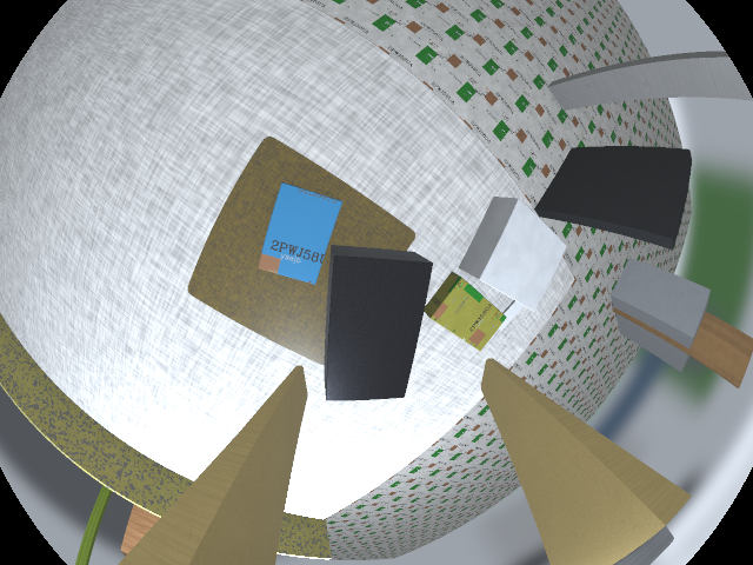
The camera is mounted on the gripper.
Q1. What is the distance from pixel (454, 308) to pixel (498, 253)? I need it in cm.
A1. ~11cm

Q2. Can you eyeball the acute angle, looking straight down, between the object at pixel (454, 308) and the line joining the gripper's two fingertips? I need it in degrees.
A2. ~37 deg

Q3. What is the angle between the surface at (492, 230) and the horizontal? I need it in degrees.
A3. ~90 deg

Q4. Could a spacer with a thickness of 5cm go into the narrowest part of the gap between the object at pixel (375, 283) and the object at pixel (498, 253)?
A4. yes

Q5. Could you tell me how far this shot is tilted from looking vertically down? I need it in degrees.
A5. ~22 deg

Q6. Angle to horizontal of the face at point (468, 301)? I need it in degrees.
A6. ~0 deg

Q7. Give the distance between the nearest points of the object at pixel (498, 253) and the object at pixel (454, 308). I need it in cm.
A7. ~1cm

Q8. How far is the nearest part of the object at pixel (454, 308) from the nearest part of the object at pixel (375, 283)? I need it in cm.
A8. ~3cm

